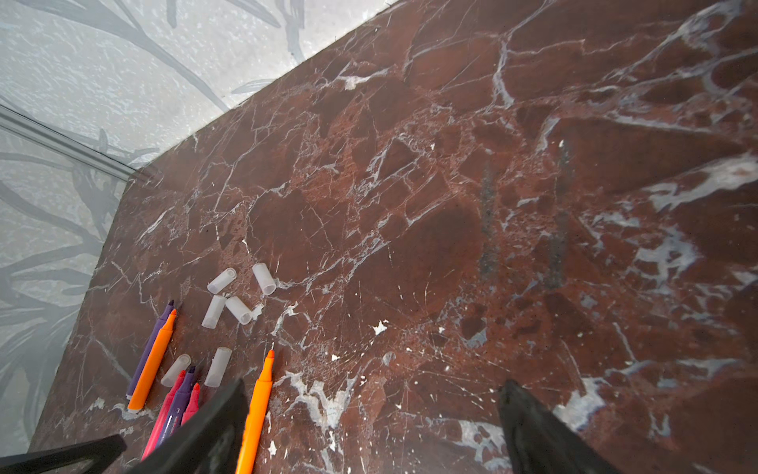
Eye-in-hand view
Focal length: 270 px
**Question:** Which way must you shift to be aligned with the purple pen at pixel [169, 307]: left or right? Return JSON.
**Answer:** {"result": "left"}

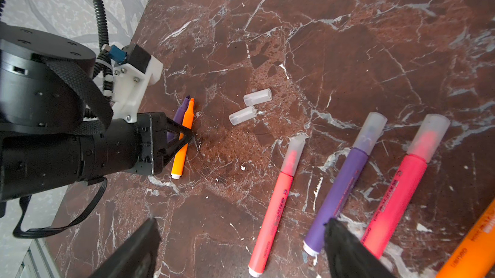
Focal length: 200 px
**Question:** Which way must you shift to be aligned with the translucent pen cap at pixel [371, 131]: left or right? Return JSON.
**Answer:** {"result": "right"}

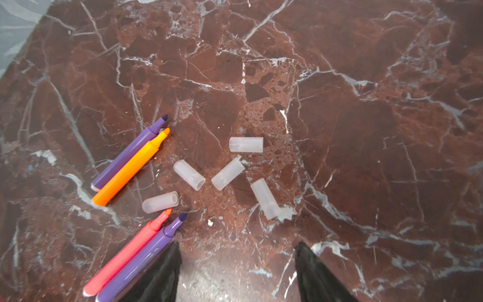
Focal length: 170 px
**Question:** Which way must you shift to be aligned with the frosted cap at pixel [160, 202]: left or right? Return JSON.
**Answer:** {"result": "left"}

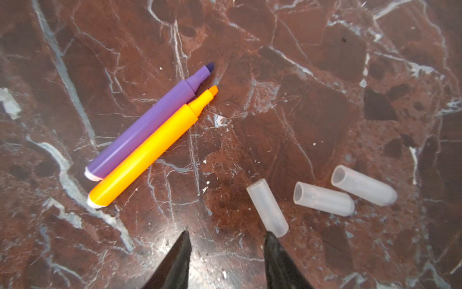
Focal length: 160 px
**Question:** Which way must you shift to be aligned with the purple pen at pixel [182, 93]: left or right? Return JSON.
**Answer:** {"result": "left"}

